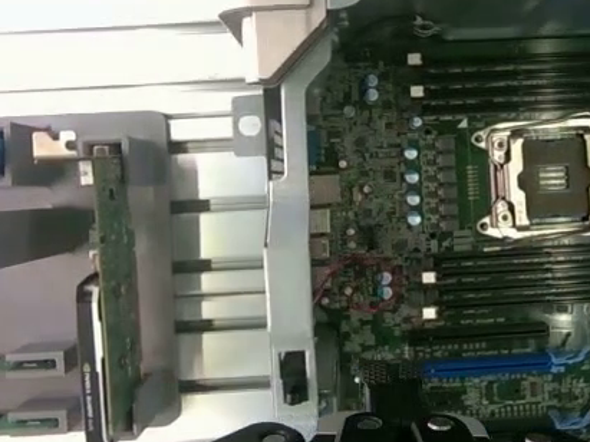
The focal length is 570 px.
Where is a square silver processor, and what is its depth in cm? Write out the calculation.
Location: (554, 172)
Opposite edges: (549, 121), (556, 236)
Size in the image = √((556 - 549)² + (236 - 121)²) = 115 px
Physical size ≈ 7.4 cm
Distance from the camera = focal length · physical size / size in the image = 570 · 7.4 / 115 = 36.7 cm
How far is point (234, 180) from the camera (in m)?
0.378
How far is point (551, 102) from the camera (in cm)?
36.4
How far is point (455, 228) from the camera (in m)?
0.358
